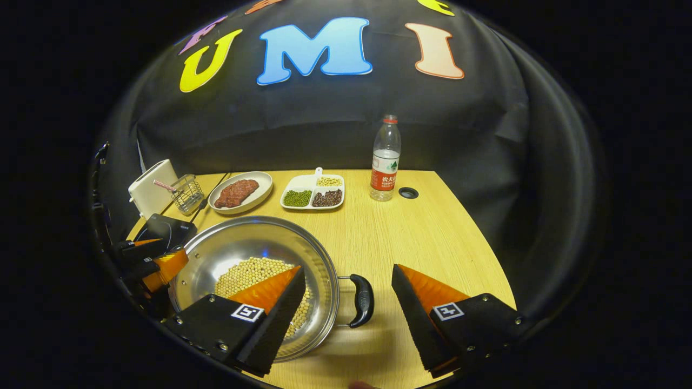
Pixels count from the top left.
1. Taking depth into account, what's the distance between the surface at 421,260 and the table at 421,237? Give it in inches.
Roughly 2.3 in.
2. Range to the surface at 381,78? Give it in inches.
Roughly 14.7 in.
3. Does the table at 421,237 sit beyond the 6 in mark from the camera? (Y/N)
Y.
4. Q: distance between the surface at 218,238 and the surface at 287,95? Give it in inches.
Roughly 18.3 in.
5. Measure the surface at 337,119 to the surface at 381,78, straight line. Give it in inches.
Roughly 7.7 in.
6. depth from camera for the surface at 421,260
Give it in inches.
Roughly 10.7 in.
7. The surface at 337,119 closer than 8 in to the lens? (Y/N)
N.
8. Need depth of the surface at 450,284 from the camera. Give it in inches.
Roughly 8.6 in.
